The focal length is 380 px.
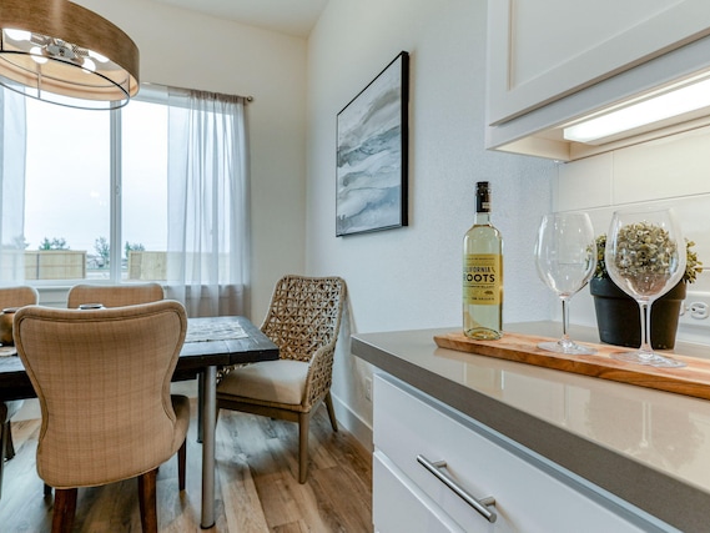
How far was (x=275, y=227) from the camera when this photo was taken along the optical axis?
3242mm

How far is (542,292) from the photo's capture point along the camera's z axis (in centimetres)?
113

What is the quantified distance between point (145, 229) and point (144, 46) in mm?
1349

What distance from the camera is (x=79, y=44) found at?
4.41ft

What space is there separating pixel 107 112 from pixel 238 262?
1464mm

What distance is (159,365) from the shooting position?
4.08 ft

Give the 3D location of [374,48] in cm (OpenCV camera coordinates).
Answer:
(11, -121, 212)

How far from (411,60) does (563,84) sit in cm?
124

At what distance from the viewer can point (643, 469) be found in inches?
13.4

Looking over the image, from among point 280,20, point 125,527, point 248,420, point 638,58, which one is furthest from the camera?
point 280,20

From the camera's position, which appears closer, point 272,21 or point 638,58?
point 638,58

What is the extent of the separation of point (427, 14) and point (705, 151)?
4.22 ft

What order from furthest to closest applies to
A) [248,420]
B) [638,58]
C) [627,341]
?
[248,420] > [627,341] > [638,58]

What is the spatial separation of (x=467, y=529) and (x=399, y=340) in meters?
0.39

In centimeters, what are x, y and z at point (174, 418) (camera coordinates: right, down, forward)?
(-66, 55, 138)

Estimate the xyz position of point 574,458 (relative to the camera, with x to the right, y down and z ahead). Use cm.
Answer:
(23, 20, 40)

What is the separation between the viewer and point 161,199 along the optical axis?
2960 mm

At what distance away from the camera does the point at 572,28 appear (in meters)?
0.70

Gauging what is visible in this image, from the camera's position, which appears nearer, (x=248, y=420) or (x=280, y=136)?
(x=248, y=420)

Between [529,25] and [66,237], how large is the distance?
123 inches

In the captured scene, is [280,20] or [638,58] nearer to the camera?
[638,58]

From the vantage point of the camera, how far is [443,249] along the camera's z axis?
1554mm

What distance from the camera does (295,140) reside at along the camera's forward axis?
130 inches
